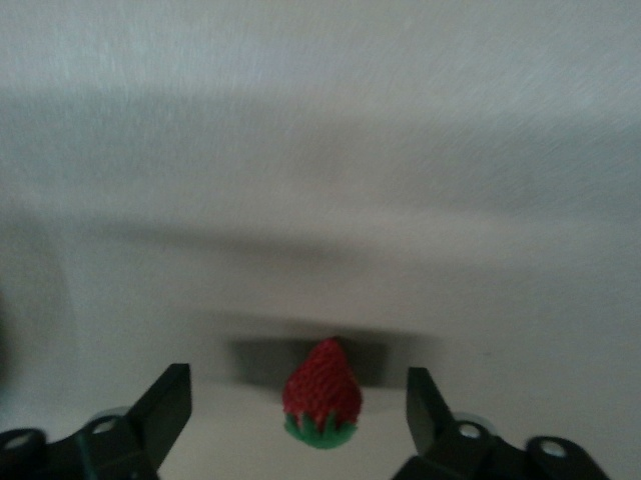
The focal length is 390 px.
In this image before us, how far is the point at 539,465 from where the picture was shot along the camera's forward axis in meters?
0.092

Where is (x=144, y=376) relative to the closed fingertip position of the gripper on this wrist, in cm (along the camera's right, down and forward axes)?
(-6.8, -0.4, 0.4)

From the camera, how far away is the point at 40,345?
0.552ft

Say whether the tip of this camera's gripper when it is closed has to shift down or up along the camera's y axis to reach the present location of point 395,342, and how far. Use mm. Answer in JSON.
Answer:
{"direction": "up", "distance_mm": 24}

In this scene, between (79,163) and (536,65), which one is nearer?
(536,65)

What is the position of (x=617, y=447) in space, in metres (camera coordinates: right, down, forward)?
(0.121, 0.084, 0.158)

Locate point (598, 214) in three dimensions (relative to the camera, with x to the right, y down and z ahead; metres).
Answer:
(0.093, -0.010, 0.130)

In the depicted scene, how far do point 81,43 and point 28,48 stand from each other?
1.9 centimetres

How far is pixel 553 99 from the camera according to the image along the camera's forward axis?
12.1cm

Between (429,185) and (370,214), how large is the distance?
2.2cm

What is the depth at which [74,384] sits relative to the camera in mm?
174

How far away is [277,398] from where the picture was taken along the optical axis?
0.166 metres

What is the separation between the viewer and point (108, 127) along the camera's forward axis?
13.6cm

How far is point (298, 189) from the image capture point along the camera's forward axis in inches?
5.38

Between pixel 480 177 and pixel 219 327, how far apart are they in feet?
0.372

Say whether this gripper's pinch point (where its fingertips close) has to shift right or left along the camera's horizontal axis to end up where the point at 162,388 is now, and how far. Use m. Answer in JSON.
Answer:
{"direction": "left", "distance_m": 0.044}

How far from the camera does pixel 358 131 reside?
0.129 meters

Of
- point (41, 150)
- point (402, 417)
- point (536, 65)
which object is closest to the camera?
point (536, 65)

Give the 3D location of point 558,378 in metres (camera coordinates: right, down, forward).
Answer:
(0.092, 0.053, 0.151)

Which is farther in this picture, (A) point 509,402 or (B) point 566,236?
(A) point 509,402

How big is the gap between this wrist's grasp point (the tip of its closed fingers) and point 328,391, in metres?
0.031

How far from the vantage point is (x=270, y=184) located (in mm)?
137

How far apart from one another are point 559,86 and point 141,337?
17.9 centimetres

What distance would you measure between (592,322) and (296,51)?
0.467ft

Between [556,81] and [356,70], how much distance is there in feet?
0.203

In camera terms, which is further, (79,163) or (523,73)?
(79,163)

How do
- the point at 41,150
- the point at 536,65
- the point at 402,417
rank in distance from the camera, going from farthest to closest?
1. the point at 402,417
2. the point at 41,150
3. the point at 536,65
